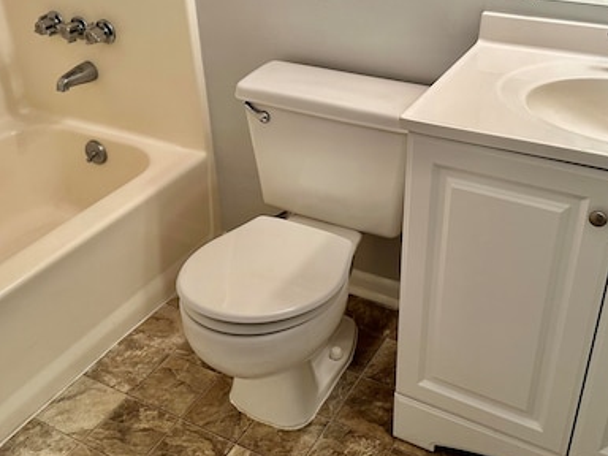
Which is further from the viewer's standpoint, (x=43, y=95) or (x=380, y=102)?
(x=43, y=95)

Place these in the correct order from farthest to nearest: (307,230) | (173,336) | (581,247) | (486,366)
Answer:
(173,336) → (307,230) → (486,366) → (581,247)

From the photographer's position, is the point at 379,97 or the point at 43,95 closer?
the point at 379,97

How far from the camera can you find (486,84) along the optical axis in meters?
1.41

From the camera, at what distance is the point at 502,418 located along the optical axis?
1.54 metres

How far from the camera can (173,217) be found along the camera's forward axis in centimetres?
213

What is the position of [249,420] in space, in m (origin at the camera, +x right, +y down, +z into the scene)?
(-0.13, 0.48, 1.80)

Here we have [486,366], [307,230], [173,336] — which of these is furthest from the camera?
[173,336]

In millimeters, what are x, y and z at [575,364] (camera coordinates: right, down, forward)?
(522, 263, 1374)

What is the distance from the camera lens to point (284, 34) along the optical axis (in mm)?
1885

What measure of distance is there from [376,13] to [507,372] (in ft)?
2.94

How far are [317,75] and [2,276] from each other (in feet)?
2.90

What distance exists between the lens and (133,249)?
201cm

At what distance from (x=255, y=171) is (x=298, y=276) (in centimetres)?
64

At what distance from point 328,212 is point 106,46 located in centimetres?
88

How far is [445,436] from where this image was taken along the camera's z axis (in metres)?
1.65

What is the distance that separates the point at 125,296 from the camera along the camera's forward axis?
2.06 metres

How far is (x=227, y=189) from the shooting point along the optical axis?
2276 millimetres

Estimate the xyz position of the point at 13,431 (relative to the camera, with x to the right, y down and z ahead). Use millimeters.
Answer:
(-705, 493, 1791)

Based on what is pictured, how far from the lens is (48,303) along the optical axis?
1.78m

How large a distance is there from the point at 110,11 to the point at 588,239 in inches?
59.5

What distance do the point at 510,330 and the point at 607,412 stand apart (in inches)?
9.6

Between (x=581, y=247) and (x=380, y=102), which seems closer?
(x=581, y=247)
